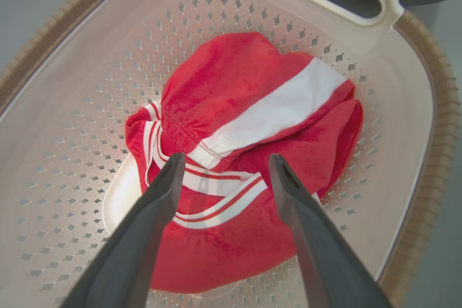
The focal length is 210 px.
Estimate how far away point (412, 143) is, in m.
0.144
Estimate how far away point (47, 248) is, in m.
0.150
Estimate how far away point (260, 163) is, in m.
0.189
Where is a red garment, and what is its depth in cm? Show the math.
Position in the image: (256, 103)
Edges: (228, 34), (268, 268)
Span in pixels = √((268 − 228)² + (268 − 34)²) = 237 px
Real span ≈ 21.2 cm
Distance = focal length × real span ÷ span in pixels = 210 × 21.2 ÷ 237 = 18.8 cm
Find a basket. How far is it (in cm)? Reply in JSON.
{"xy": [41, 178], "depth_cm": 14.9}
